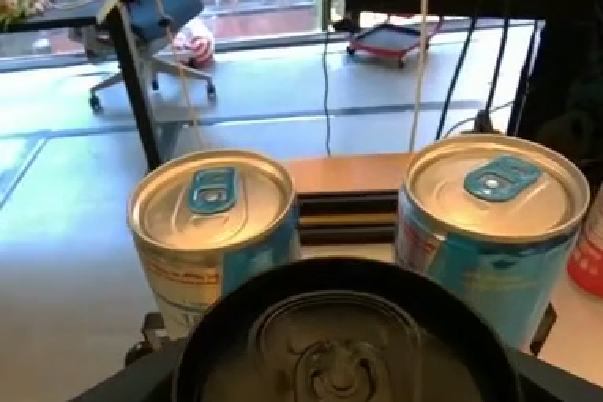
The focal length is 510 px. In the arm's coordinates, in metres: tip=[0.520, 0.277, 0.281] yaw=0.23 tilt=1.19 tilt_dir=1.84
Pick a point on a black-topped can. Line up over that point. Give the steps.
Black-topped can: at (344, 401)
Spot straight below the gripper: (317, 365)
Error right in the image ≈ 0.003 m
Error up in the image ≈ -0.022 m
Image right, in the arm's axes = (cos(yaw), sin(yaw)) = (cos(0.23), sin(0.23)) = (0.974, 0.228)
Image up, in the arm's axes = (-sin(yaw), cos(yaw)) = (-0.228, 0.974)
Move = error right × image right + error up × image up = 0.003 × (0.974, 0.228) + (-0.022) × (-0.228, 0.974) = (0.008, -0.021) m
New position = tip + move = (0.520, 0.277) + (0.008, -0.021) = (0.528, 0.256) m
Length of the move = √(0.008² + (-0.021)²) = 0.022 m
Lined up to begin with (within 0.02 m)? 0.022 ≥ 0.02, so no
